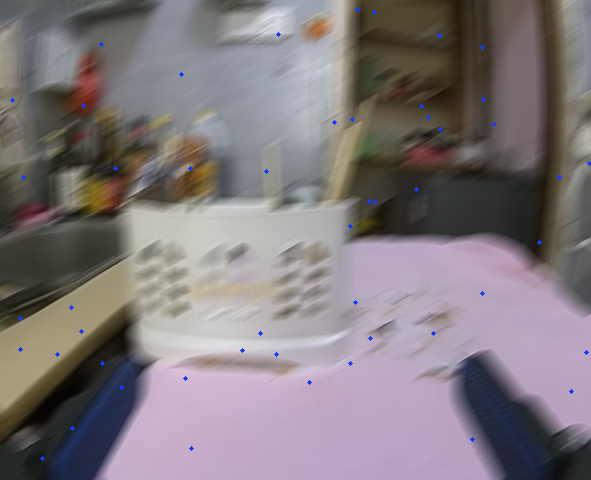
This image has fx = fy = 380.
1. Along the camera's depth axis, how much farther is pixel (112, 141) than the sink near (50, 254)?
13.6 centimetres
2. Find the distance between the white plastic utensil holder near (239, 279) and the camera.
27.1 centimetres
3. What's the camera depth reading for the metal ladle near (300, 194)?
32.7 centimetres
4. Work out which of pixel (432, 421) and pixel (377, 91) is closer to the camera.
Pixel (432, 421)
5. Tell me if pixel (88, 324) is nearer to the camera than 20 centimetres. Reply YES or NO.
NO
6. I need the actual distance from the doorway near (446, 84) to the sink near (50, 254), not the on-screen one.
227.8 centimetres
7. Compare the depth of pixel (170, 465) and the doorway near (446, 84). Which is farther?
The doorway near (446, 84)
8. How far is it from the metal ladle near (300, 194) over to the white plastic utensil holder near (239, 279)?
10.0 centimetres
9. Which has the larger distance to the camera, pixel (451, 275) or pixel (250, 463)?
Pixel (451, 275)
